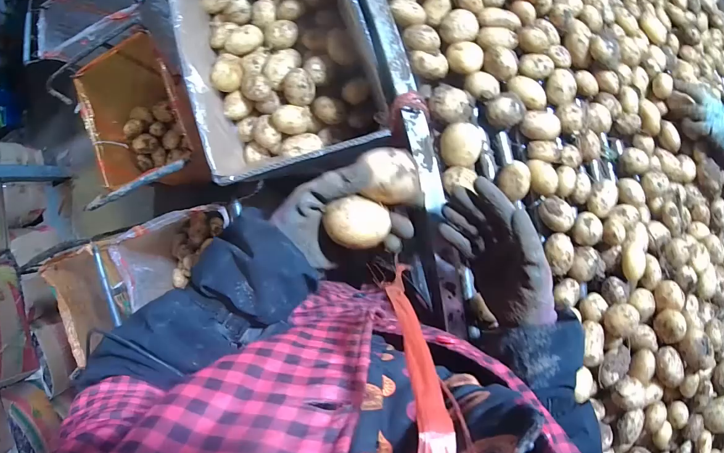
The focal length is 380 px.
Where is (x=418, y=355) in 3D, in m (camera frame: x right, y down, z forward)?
(0.024, 0.052, 0.150)

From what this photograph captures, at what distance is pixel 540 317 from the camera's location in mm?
335

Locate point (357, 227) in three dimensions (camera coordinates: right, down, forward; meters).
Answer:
(-0.004, 0.001, 0.331)

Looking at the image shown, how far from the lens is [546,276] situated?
1.080 ft

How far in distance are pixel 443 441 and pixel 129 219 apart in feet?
4.950

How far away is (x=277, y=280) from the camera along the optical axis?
0.325 meters

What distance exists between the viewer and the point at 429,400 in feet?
0.411

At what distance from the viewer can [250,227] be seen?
32.9cm

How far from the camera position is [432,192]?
444 mm

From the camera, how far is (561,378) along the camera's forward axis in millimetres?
324

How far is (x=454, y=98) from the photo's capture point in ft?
1.497

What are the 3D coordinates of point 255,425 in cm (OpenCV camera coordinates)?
(-4.5, 8.6, 14.3)

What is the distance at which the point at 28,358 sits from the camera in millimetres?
861
